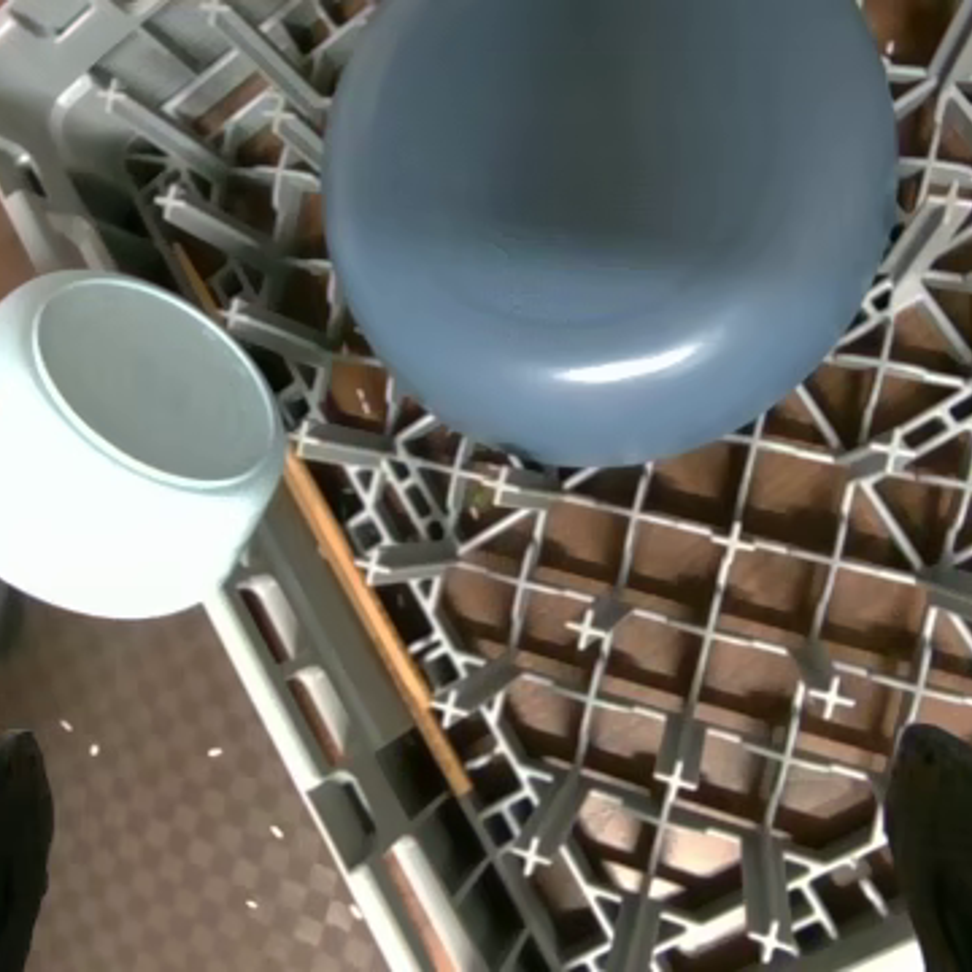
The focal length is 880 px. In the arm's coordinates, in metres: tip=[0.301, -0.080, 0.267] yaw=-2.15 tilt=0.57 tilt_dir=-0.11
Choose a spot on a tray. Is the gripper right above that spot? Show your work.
Tray: at (684, 622)
Where the gripper would land: (662, 616)
Offset right in the image ~ 0.008 m
Offset up in the image ~ -0.002 m
Image right, in the arm's axes = (cos(yaw), sin(yaw)) = (cos(-2.15), sin(-2.15)) = (-0.547, -0.837)
Image up, in the arm's axes = (-sin(yaw), cos(yaw)) = (0.837, -0.547)
Move = offset right * image right + offset up * image up = 0.008 * (-0.547, -0.837) + (-0.002) * (0.837, -0.547) = (-0.006, -0.006) m
New position = tip + move = (0.301, -0.080) + (-0.006, -0.006) = (0.295, -0.086) m
Length of the move = sqrt((-0.006)**2 + (-0.006)**2) = 0.008 m
Lined up (within 0.02 m)? 0.008 < 0.02, so yes
